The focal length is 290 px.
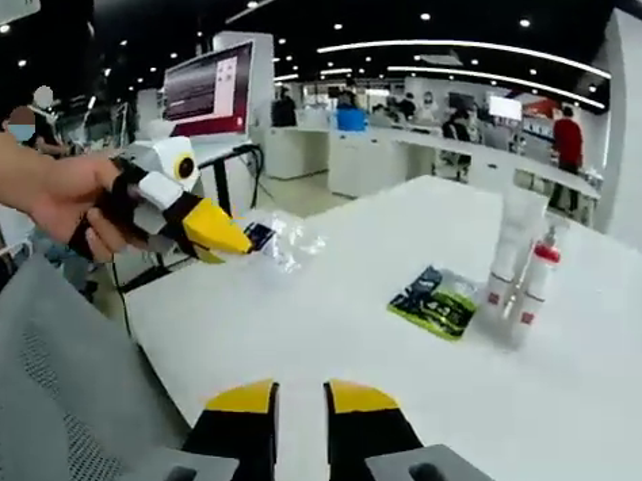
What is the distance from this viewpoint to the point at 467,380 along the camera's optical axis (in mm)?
268

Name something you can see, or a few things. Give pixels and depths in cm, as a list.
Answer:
- flat green-and-black packet (435, 301): 39.0 cm
- white tabletop (407, 385): 26.9 cm

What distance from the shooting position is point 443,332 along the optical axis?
1.098 ft

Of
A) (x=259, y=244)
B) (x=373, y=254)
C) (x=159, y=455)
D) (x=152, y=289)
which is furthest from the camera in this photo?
(x=373, y=254)

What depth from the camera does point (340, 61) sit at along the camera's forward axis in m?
4.900

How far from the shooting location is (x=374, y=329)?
0.350 meters

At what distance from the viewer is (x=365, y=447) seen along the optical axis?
62 mm

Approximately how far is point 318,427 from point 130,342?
0.257 metres

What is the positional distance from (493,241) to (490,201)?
16.18 inches

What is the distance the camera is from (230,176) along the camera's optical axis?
200.8 cm

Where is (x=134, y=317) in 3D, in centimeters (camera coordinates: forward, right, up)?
(34.0, -26.8, -10.9)

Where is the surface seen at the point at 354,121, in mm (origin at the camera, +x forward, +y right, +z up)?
(2949, 377, 1311)

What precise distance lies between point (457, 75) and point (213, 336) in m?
6.175

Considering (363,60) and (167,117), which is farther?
(363,60)

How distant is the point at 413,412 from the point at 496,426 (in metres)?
0.096

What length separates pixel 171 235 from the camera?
210mm

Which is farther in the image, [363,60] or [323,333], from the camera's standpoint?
[363,60]

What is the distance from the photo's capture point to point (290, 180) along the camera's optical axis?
382.2cm
